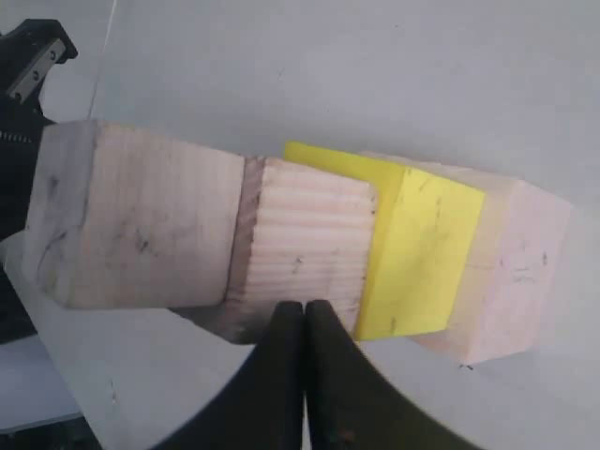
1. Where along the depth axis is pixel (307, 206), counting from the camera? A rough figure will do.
About 13 cm
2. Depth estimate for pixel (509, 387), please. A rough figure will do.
About 25 cm
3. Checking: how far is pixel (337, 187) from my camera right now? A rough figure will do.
About 13 cm
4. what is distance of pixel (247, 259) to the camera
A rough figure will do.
About 12 cm
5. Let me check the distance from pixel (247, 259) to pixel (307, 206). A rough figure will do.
About 2 cm
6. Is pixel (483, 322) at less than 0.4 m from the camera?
Yes
